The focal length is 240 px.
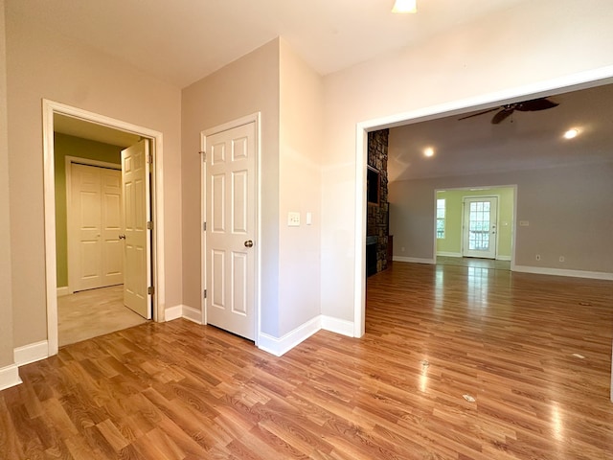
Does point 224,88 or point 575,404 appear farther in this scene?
point 224,88

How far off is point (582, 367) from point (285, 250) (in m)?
2.59

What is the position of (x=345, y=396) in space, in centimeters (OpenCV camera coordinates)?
(26, 111, 163)

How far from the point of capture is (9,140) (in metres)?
1.89

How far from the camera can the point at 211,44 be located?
7.25 feet

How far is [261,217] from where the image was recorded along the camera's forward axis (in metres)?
2.24

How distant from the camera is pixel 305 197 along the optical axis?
2.44 meters

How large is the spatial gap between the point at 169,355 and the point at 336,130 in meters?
2.67

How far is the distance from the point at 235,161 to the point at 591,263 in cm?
767

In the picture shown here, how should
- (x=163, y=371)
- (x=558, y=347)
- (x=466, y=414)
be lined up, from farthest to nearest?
(x=558, y=347), (x=163, y=371), (x=466, y=414)

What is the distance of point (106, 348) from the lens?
2227mm

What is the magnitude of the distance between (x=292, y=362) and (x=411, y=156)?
6097 mm

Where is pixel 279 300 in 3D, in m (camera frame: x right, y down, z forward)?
(-0.24, 0.62, 2.15)

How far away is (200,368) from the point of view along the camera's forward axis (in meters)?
1.93

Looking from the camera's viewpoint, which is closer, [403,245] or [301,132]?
[301,132]

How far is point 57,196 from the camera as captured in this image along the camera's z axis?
388 centimetres

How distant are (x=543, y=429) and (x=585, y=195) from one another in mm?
6545

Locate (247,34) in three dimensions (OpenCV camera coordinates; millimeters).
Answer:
(-507, -1677, 2098)

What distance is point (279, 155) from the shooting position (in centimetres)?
212

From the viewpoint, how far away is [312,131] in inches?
99.4

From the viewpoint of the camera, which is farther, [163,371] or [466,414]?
[163,371]

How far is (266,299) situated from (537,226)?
7.01m

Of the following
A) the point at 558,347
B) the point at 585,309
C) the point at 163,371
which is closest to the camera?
the point at 163,371
